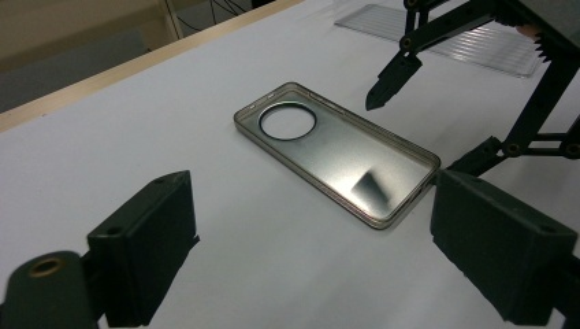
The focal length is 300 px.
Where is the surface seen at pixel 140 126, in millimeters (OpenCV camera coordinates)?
(-149, -38, 294)

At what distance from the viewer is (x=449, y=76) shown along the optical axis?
315mm

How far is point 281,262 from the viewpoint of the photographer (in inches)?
7.22

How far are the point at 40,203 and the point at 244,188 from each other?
161mm

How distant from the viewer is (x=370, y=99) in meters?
0.21

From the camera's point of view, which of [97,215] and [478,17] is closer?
[478,17]

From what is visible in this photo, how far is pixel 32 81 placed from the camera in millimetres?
1770

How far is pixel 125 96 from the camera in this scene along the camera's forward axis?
0.34 m

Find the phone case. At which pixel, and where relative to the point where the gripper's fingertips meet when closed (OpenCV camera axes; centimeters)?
(342, 161), offset (3.3, -1.0, 12.7)

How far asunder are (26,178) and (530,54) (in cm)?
50.6

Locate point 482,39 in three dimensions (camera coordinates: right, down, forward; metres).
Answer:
(0.228, -0.149, 0.349)

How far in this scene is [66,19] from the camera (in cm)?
127.7

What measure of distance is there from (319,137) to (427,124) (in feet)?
0.32

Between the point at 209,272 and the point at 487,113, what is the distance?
10.65 inches

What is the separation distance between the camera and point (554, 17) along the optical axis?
138 millimetres

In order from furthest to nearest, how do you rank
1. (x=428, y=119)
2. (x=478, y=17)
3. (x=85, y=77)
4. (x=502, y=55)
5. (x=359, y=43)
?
(x=85, y=77) → (x=359, y=43) → (x=502, y=55) → (x=428, y=119) → (x=478, y=17)

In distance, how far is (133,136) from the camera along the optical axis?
0.28 metres

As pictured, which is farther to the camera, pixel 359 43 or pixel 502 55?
pixel 359 43
